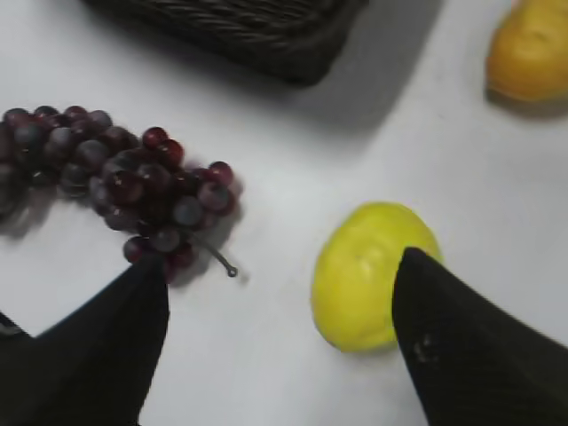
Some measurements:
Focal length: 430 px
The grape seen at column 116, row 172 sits 23 cm from the camera.
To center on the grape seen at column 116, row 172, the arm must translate left.
